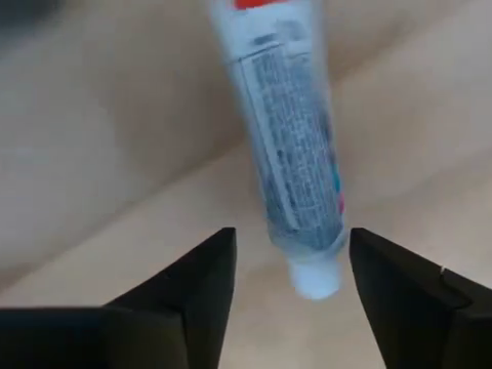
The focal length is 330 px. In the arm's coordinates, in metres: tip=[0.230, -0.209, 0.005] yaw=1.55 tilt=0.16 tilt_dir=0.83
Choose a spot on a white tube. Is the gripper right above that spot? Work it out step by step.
White tube: pixel (288, 154)
Going straight down, the gripper lands at: (290, 229)
Gap right in the image: about -0.007 m
Gap up in the image: about 0.039 m
Image right, in the arm's axes = (cos(yaw), sin(yaw)) = (cos(1.55), sin(1.55)) = (0.021, 1.000)
Image up, in the arm's axes = (-sin(yaw), cos(yaw)) = (-1.000, 0.021)
Move = gap right * image right + gap up * image up = -0.007 * (0.021, 1.000) + 0.039 * (-1.000, 0.021) = (-0.039, -0.006) m
Target = tip + move = (0.230, -0.209) + (-0.039, -0.006) = (0.191, -0.215) m
Length of the move = sqrt((-0.039)^2 + (-0.006)^2) = 0.039 m
Lined up (within 0.02 m)? 0.039 >= 0.02, so no
